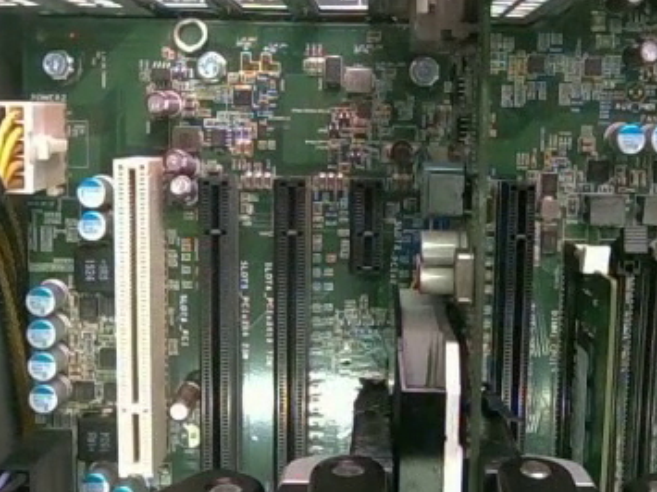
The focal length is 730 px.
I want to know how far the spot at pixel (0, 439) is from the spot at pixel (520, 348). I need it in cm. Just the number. 14.7
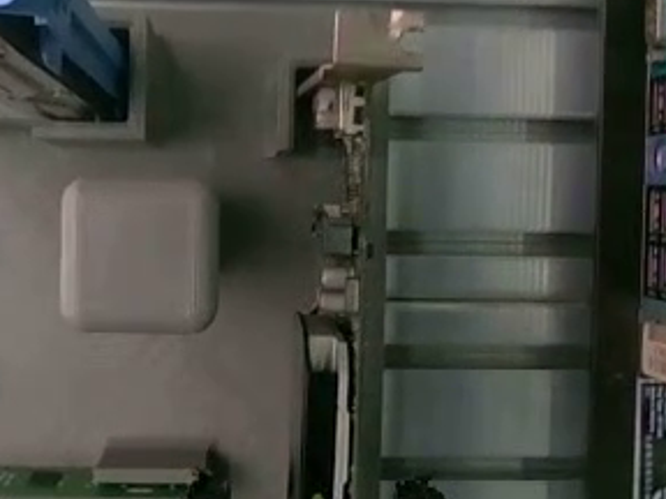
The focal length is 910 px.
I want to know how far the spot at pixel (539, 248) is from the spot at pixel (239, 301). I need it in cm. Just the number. 10.7
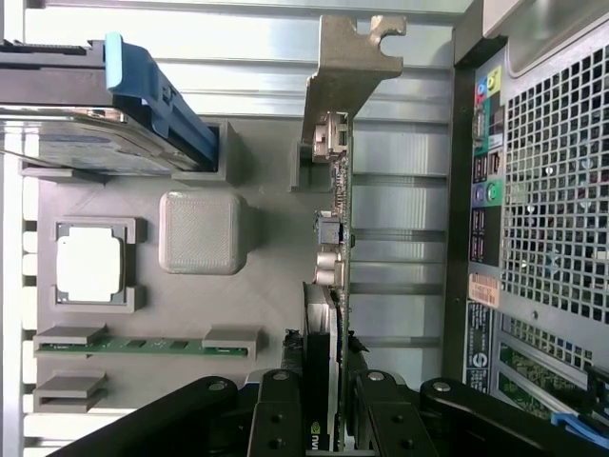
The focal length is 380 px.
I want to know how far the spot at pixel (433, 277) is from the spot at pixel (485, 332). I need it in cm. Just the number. 5.1
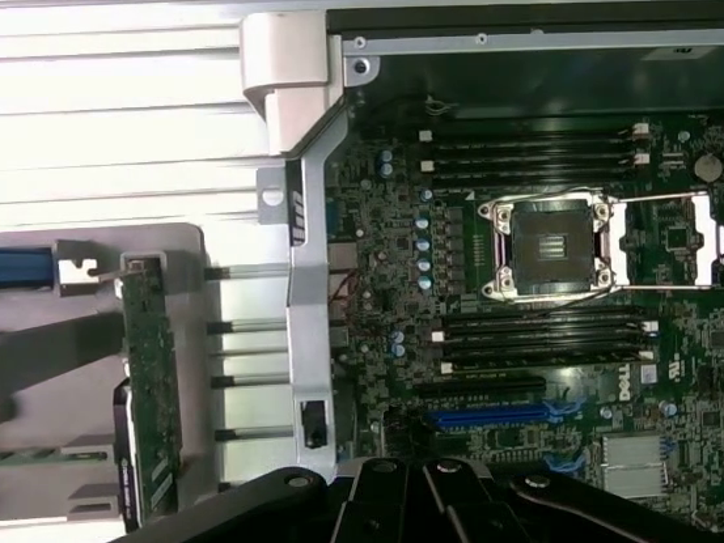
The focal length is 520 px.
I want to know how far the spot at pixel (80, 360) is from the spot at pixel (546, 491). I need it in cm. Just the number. 31.2
